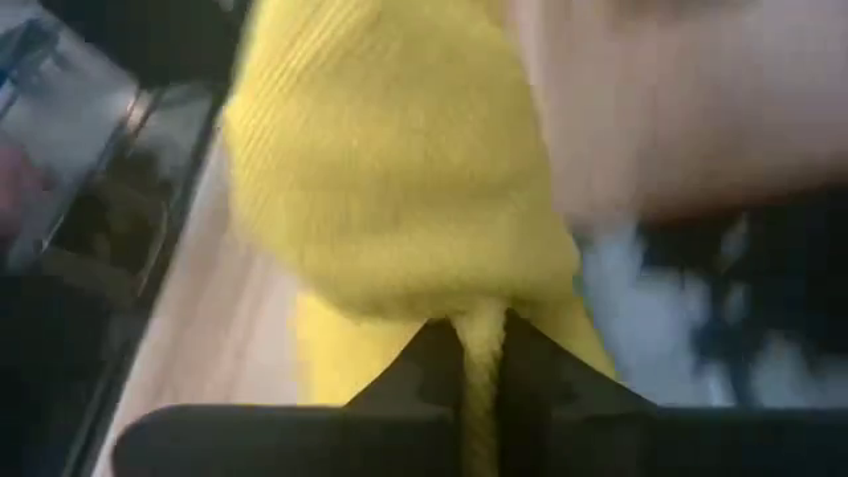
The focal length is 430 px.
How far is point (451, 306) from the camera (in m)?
0.088
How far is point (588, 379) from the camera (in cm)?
6.4
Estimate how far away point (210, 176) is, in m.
0.251
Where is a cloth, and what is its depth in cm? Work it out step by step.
Position in the image: (392, 176)
Opposite edges: (285, 265), (549, 186)
Span in pixels = √((549 - 285)² + (265 - 186)²) = 276 px
Actual span ≈ 5.6 cm
Depth = focal length · actual span / span in pixels = 430 · 5.6 / 276 = 8.7 cm
